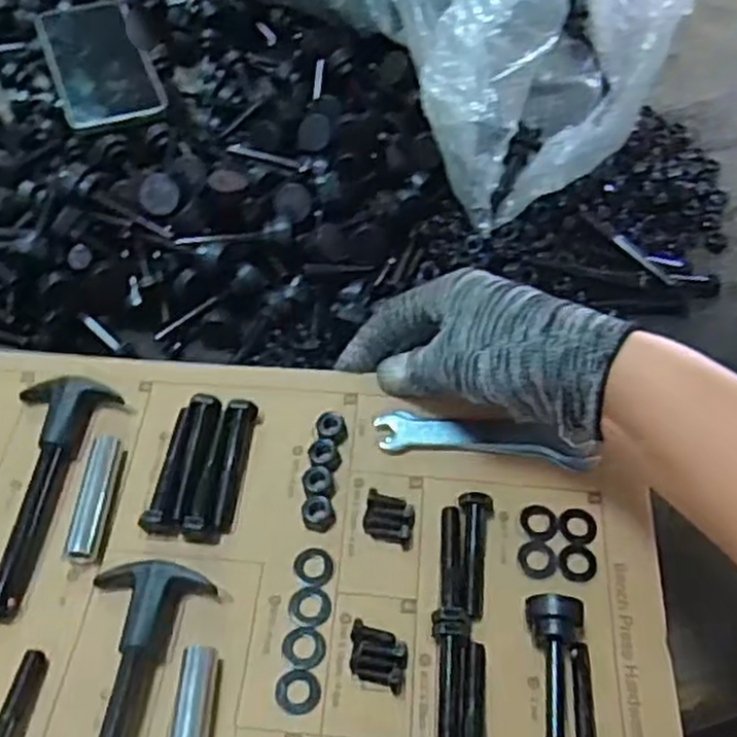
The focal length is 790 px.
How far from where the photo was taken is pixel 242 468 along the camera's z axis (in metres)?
0.418

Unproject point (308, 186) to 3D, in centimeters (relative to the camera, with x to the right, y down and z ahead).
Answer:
(-4.2, -12.6, 55.8)

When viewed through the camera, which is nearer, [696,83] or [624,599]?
[624,599]

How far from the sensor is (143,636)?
13.85 inches

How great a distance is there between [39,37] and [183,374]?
39.6 centimetres

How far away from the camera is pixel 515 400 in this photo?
38.1cm

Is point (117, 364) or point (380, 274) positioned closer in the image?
point (117, 364)

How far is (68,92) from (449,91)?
0.308 metres

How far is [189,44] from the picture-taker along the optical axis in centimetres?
73.4

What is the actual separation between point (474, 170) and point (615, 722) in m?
0.383

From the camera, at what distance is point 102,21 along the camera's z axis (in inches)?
27.55

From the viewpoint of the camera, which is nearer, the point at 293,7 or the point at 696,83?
the point at 293,7

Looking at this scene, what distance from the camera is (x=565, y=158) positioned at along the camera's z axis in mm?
589

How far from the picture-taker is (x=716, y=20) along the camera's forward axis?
2.792 feet

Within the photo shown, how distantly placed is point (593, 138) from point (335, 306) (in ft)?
0.769

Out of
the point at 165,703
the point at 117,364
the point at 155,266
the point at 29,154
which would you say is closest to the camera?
the point at 165,703

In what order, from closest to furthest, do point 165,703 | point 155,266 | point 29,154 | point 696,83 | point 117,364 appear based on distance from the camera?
point 165,703 < point 117,364 < point 155,266 < point 29,154 < point 696,83

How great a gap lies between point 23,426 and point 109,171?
208mm

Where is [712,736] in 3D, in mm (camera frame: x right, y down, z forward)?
(345, 370, 784)

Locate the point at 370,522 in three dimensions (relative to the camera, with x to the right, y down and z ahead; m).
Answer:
(0.001, 0.077, 0.394)

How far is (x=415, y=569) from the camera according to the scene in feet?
1.273

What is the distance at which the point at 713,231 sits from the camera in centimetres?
62.1

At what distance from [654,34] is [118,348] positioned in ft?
1.435
